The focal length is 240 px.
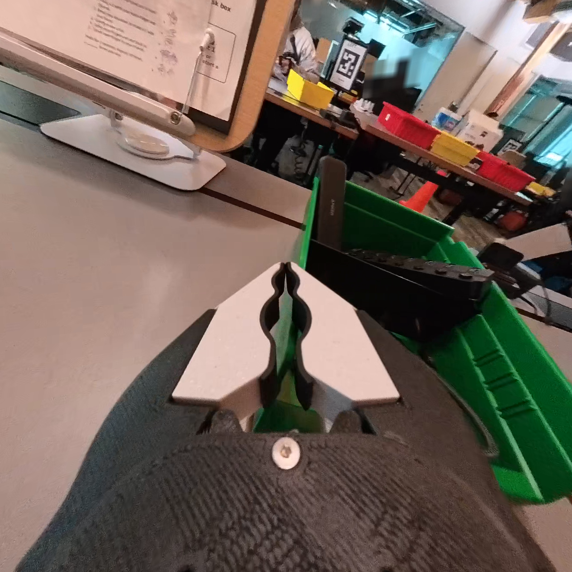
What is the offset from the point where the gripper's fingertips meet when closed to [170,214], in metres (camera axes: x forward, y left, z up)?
(0.156, 0.148, 0.077)

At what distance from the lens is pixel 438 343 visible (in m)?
0.275

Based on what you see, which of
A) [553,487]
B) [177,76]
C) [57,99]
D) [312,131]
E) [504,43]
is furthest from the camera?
[504,43]

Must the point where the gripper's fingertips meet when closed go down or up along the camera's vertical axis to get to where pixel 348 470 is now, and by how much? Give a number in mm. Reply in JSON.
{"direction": "down", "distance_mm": 51}

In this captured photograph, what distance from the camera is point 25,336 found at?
167 mm

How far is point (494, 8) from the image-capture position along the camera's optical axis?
4.623 m

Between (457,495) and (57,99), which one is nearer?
(457,495)

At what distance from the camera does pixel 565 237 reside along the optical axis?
2.249 m

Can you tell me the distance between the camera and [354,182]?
3.145m

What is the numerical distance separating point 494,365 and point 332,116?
4.936 feet

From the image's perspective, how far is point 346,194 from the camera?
1.064 feet

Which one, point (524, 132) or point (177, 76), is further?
point (524, 132)

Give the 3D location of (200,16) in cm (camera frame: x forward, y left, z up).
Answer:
(24.4, 8.7, 27.5)

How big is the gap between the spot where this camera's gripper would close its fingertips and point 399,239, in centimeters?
26.7

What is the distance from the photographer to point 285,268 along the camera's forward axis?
0.127 m

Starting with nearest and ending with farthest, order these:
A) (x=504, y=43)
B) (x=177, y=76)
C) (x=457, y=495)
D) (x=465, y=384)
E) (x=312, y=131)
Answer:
(x=457, y=495)
(x=465, y=384)
(x=177, y=76)
(x=312, y=131)
(x=504, y=43)

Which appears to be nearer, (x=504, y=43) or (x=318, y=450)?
(x=318, y=450)

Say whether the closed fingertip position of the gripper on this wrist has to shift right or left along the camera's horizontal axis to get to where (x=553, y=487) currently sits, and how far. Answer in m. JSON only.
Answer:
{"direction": "right", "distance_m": 0.176}

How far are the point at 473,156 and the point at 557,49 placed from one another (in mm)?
6548

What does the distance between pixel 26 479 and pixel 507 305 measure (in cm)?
36.9

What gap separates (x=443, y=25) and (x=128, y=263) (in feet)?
25.563

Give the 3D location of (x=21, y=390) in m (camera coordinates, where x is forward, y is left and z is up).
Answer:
(0.147, 0.162, -0.064)

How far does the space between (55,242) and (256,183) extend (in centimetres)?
32.2

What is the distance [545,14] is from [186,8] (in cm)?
744.2

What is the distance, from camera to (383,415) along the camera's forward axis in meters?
0.060

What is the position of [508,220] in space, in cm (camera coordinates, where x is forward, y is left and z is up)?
(418.9, -389.2, 115.2)

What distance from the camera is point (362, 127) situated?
4.489 feet
